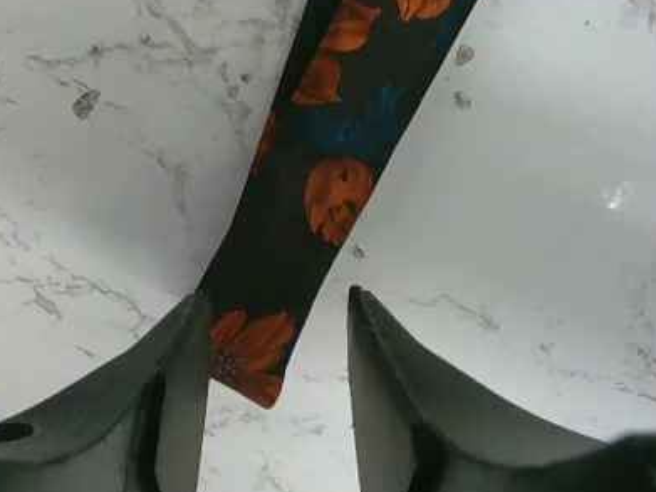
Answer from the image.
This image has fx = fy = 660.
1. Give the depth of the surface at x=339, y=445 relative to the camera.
roughly 23.3 centimeters
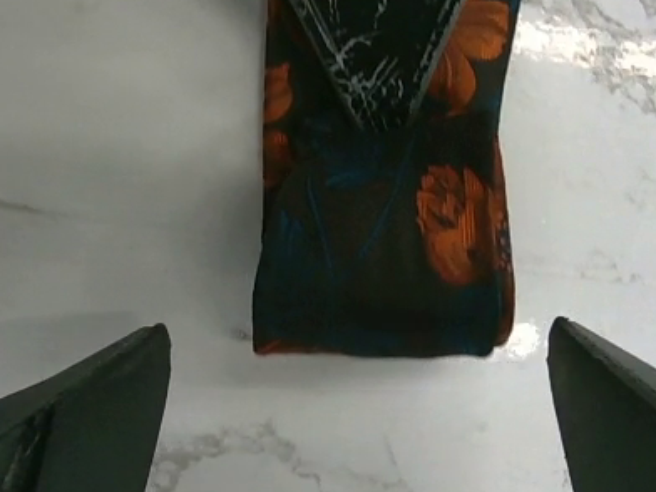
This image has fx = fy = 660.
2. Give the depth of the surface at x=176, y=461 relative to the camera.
roughly 18.4 centimeters
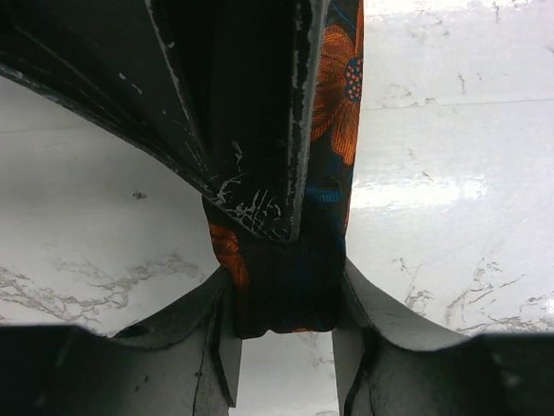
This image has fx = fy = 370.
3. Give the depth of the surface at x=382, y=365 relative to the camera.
roughly 6.0 centimeters
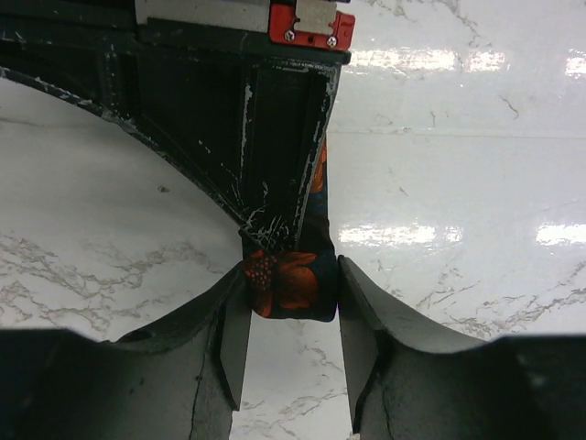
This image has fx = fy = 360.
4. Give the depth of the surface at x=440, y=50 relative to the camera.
roughly 15.6 centimeters
